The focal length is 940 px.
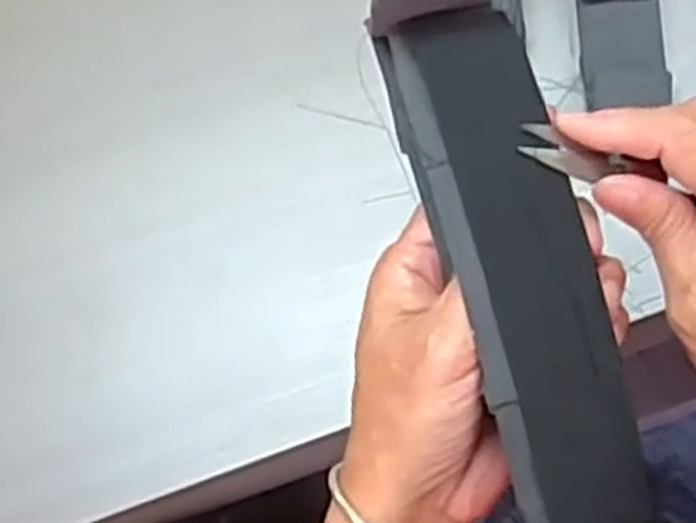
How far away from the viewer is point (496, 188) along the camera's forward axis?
0.304 metres

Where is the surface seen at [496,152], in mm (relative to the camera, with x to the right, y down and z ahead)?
(50, -36, 306)

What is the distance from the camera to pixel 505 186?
30.4 centimetres

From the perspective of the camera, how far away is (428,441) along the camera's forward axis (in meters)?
0.301

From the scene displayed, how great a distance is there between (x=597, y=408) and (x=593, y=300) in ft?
0.116

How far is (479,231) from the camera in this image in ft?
0.994

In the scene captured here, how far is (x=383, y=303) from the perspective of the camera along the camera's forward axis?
0.322m

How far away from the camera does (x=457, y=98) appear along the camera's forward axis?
1.021 feet

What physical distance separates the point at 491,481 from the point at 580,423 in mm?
41

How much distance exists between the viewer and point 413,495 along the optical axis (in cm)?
30.5

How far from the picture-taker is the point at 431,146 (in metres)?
0.309

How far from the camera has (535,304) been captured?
299mm

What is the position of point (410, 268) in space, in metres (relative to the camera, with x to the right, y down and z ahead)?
(0.023, 0.002, 0.326)

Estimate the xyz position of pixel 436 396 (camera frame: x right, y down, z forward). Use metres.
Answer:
(0.030, 0.042, 0.298)
